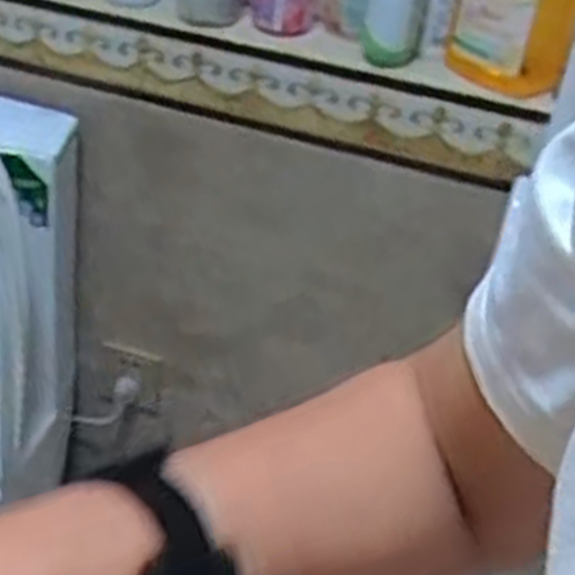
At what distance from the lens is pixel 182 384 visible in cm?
143.2

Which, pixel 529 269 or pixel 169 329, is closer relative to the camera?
pixel 529 269

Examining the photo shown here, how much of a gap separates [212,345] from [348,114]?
366mm

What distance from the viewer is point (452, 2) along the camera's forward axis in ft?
3.758

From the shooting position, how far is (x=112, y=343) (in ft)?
4.694

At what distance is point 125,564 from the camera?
1.053 ft

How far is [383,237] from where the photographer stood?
123.1cm

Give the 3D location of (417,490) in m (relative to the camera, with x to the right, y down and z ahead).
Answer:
(0.042, 0.067, 0.374)

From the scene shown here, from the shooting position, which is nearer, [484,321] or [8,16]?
[484,321]

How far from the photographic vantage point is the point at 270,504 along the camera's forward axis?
355 mm

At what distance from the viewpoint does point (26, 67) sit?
1.245 meters

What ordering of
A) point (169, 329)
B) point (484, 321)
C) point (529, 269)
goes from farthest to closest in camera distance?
point (169, 329), point (484, 321), point (529, 269)

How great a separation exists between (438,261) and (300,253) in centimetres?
14.8

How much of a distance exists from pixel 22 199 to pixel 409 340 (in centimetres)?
45.8

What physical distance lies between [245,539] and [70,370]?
1112 millimetres

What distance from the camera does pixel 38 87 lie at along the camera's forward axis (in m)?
1.248

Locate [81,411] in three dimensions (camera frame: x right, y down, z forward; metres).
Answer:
(-0.281, 0.170, 1.491)

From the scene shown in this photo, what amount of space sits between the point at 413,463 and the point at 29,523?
5.02 inches

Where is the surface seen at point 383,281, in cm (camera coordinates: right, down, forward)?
(10.4, -0.6, 124.3)

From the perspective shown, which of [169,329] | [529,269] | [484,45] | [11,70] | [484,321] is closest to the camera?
[529,269]

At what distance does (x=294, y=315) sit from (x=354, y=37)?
316 mm

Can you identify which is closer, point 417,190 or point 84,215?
point 417,190

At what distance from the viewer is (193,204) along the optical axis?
131.1 cm
